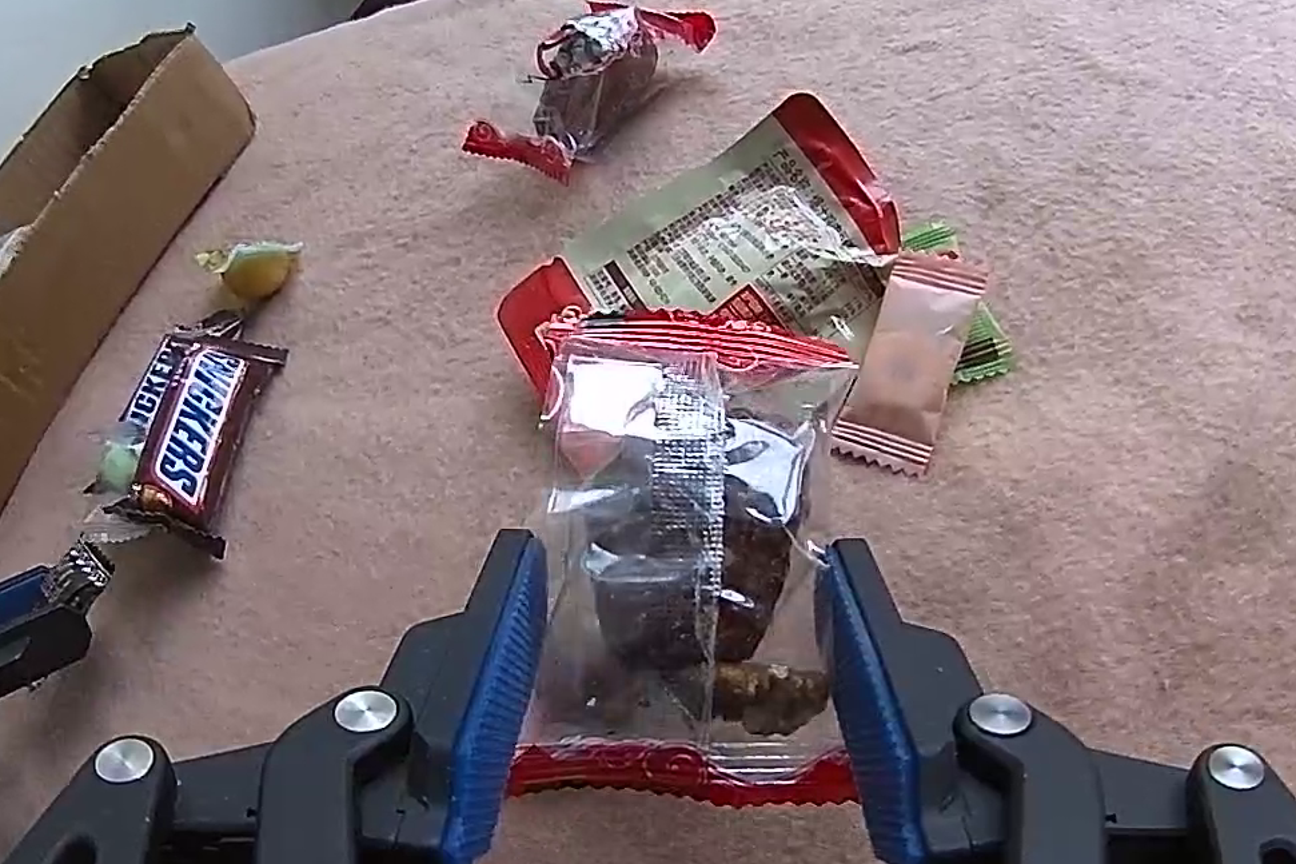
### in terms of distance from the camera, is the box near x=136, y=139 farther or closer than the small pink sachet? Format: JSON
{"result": "farther"}

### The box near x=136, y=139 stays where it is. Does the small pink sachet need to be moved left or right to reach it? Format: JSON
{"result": "left"}

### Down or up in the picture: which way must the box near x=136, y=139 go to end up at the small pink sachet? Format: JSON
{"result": "down"}

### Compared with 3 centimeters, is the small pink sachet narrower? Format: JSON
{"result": true}

